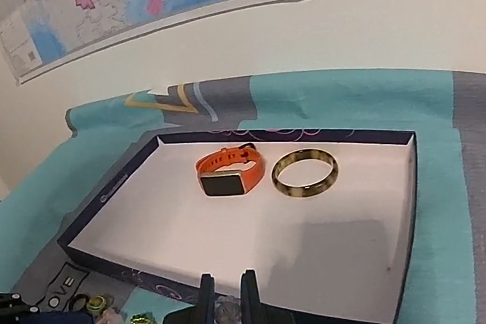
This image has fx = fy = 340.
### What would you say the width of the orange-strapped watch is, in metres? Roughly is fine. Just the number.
0.06

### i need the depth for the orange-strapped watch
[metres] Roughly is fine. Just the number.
0.31

